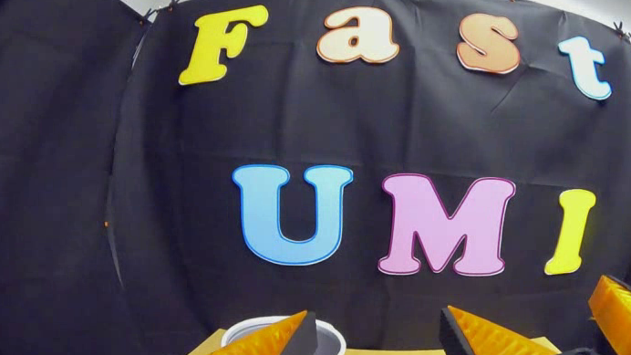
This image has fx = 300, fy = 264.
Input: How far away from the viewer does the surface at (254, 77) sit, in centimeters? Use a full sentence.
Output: The camera sees the surface at (254, 77) at a depth of 57.7 cm.
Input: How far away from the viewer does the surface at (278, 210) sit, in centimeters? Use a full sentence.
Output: The camera sees the surface at (278, 210) at a depth of 56.8 cm.
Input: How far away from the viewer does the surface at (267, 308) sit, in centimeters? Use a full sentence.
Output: The camera sees the surface at (267, 308) at a depth of 59.0 cm.
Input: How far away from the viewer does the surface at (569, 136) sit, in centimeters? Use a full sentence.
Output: The camera sees the surface at (569, 136) at a depth of 42.6 cm.
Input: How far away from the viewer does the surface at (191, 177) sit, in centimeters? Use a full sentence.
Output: The camera sees the surface at (191, 177) at a depth of 62.2 cm.
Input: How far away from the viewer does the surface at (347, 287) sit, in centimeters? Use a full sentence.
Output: The camera sees the surface at (347, 287) at a depth of 54.3 cm.
